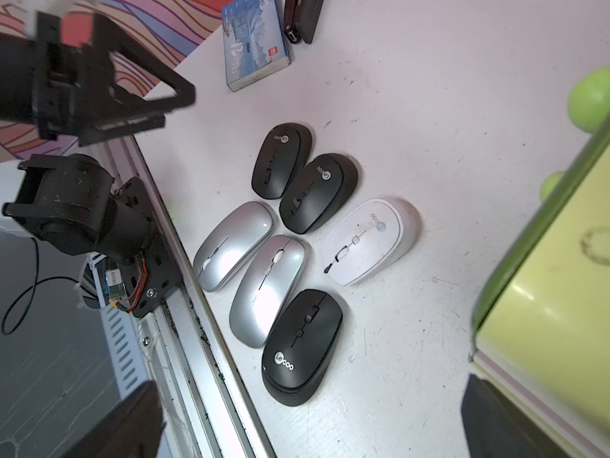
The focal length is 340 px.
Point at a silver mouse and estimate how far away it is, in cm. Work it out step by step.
Location: (271, 276)
Endpoints: (242, 277), (286, 299)
Apparent span = √((286 - 242)² + (299 - 277)²) = 49 px
Physical span ≈ 5.4 cm
Depth = focal length × physical span / apparent span = 340 × 5.4 / 49 = 37.5 cm
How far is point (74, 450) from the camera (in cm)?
7.0
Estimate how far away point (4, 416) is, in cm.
42.8
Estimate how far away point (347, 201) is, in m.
0.38
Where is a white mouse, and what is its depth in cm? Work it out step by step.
Location: (369, 239)
Endpoints: (348, 214), (388, 264)
Apparent span = √((388 - 348)² + (264 - 214)²) = 64 px
Physical span ≈ 6.1 cm
Depth = focal length × physical span / apparent span = 340 × 6.1 / 64 = 32.4 cm
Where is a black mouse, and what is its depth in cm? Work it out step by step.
Location: (298, 350)
Endpoints: (269, 333), (330, 359)
Apparent span = √((330 - 269)² + (359 - 333)²) = 66 px
Physical span ≈ 6.2 cm
Depth = focal length × physical span / apparent span = 340 × 6.2 / 66 = 31.9 cm
